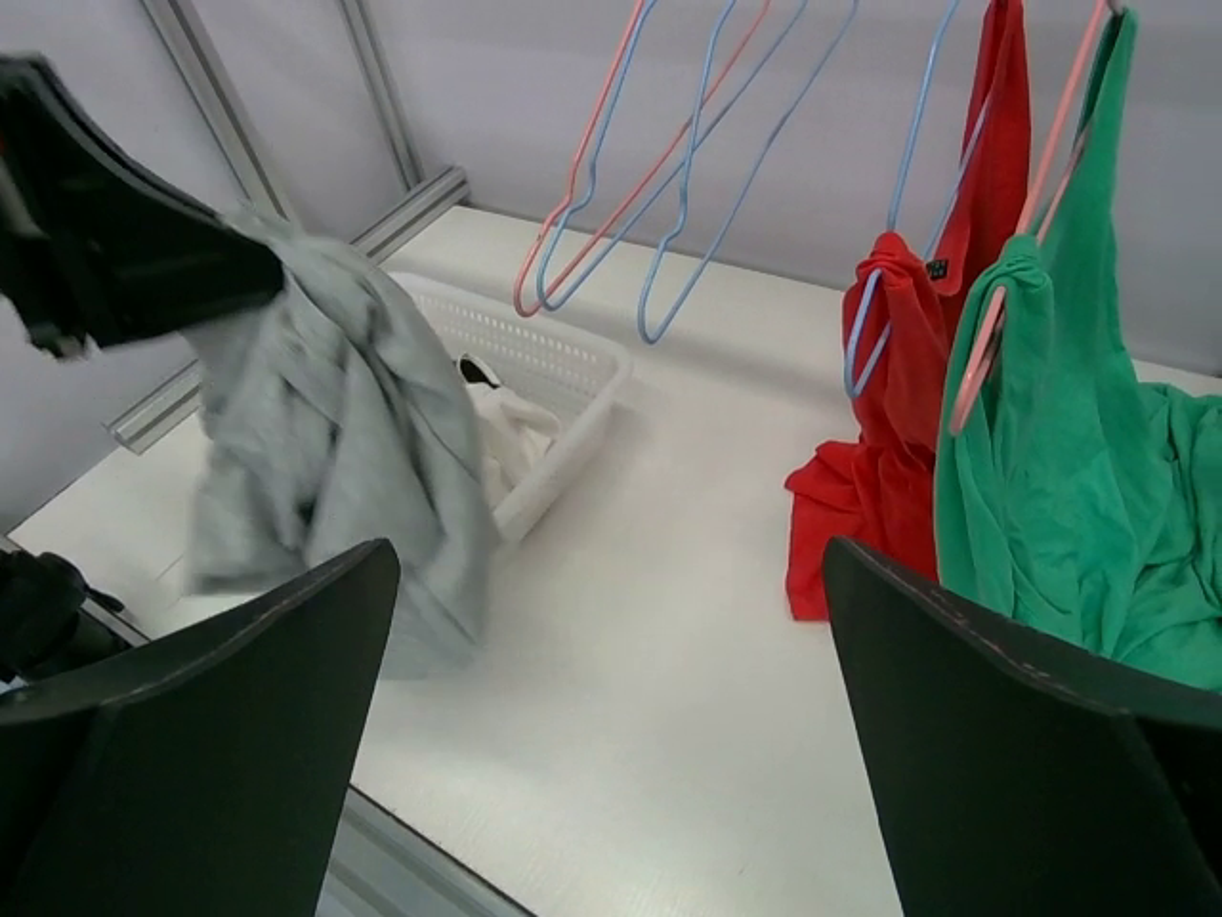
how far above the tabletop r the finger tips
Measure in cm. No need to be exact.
about 42 cm
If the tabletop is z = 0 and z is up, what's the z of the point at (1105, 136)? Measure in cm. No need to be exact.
about 30 cm
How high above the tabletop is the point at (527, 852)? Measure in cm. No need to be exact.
about 0 cm
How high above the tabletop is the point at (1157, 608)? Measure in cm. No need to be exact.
about 5 cm
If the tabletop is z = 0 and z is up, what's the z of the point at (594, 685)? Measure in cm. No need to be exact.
about 0 cm
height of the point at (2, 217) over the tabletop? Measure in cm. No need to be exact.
about 44 cm
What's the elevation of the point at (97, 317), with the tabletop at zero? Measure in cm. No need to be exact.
about 39 cm
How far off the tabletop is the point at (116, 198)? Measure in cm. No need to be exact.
about 43 cm
